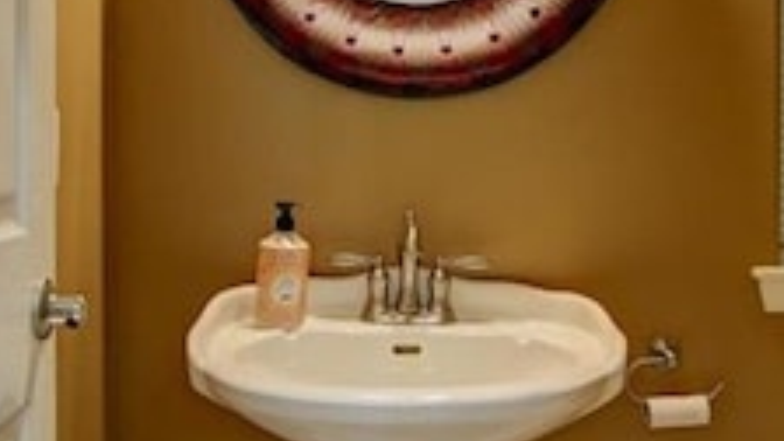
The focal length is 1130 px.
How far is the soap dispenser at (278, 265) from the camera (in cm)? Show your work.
Opposite edges: (287, 200), (279, 331)
True span: about 20.4 cm
Span in the image = sqrt((287 - 279)^2 + (331 - 200)^2) = 131 px
Distance = focal length * true span / span in the image = 1130 * 20.4 / 131 = 176.0 cm
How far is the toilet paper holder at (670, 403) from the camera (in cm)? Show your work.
Opposite edges: (630, 391), (722, 391)
True span: about 15.4 cm
Span in the image = 722 - 630 = 92 px
Distance = focal length * true span / span in the image = 1130 * 15.4 / 92 = 189.2 cm
